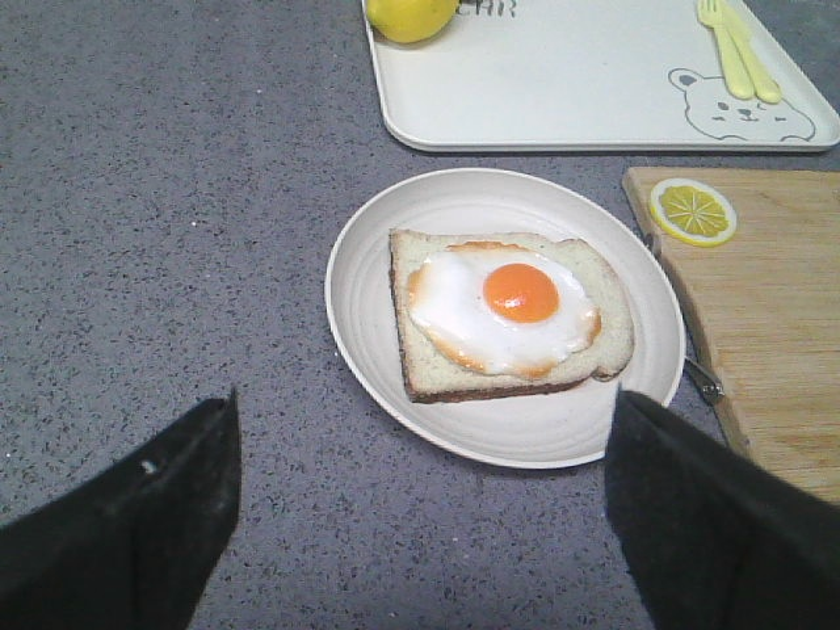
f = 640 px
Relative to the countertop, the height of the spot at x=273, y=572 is 0.0 cm.
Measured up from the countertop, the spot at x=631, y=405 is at 21.7 cm.
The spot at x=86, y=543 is 22.6 cm above the countertop.
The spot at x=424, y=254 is 2.1 cm above the countertop.
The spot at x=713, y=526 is 22.6 cm above the countertop.
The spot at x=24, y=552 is 22.8 cm above the countertop.
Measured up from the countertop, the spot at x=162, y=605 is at 20.8 cm.
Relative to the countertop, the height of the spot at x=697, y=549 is 22.1 cm.
